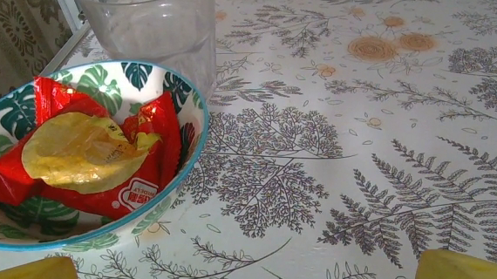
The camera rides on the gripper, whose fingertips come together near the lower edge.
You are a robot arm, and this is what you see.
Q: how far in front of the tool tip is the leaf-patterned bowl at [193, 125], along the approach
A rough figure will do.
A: 0.09 m.
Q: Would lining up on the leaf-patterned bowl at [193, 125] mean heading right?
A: No.
